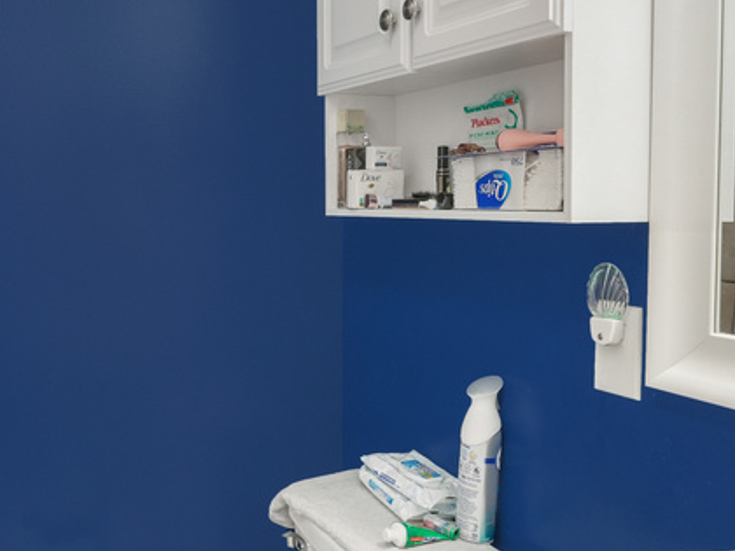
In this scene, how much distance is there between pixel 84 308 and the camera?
1792 mm

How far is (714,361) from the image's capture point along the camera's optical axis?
1.18 meters

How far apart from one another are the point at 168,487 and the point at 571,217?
4.01 feet

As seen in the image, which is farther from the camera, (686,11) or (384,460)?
(384,460)

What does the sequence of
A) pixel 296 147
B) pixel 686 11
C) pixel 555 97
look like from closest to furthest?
pixel 686 11 → pixel 555 97 → pixel 296 147

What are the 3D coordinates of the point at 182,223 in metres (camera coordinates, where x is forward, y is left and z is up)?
(1.89, 0.45, 0.13)

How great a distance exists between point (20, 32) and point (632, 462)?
147 centimetres

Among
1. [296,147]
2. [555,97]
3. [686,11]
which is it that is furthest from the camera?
[296,147]

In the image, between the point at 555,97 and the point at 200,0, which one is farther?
the point at 200,0

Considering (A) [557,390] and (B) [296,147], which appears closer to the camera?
(A) [557,390]

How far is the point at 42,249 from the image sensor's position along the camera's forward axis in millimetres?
1737

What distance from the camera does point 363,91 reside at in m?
1.75

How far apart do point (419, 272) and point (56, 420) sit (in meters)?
0.90

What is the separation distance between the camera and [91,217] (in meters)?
1.78

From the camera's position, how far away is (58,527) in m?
1.81

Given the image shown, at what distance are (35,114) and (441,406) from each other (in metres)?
1.10

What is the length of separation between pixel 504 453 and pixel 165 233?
35.0 inches

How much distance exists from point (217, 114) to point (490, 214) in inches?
33.4

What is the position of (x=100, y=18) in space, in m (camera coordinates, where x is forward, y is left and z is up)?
(1.74, 0.62, 0.60)

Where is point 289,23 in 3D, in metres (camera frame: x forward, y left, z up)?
(1.97, 0.20, 0.64)

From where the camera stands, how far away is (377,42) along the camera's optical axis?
1.55 meters

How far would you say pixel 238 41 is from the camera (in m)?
1.90

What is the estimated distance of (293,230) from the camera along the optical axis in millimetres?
2028
